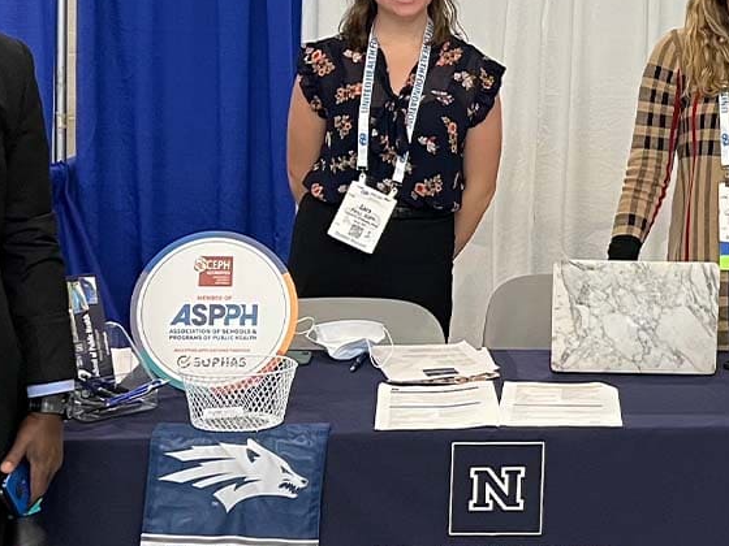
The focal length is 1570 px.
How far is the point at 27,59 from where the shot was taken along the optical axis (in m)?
2.45

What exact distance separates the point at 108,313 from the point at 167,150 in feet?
1.68

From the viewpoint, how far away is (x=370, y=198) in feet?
11.8

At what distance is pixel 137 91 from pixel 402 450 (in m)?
2.25

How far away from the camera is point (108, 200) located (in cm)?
458

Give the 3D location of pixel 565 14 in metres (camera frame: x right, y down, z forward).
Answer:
(0.60, -0.77, 4.71)

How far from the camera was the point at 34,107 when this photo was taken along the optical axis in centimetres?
244

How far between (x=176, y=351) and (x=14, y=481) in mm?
400

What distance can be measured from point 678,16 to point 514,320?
5.17 ft

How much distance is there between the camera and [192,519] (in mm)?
2559

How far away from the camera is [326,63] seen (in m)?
3.65

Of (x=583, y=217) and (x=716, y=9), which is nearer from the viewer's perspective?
(x=716, y=9)

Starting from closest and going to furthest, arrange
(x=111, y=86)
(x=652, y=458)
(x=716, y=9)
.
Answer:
(x=652, y=458) < (x=716, y=9) < (x=111, y=86)

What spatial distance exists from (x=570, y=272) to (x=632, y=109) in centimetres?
197

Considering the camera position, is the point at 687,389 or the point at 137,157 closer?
the point at 687,389

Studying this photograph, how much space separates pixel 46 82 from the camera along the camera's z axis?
447cm

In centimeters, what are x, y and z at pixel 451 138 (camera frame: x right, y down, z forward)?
(20, -31, 361)

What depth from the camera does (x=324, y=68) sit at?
365 centimetres

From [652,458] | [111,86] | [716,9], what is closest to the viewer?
[652,458]

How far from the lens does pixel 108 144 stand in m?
4.56

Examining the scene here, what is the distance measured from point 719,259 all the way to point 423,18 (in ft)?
2.88

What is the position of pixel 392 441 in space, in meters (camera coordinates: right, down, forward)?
(0.05, 0.28, 2.56)
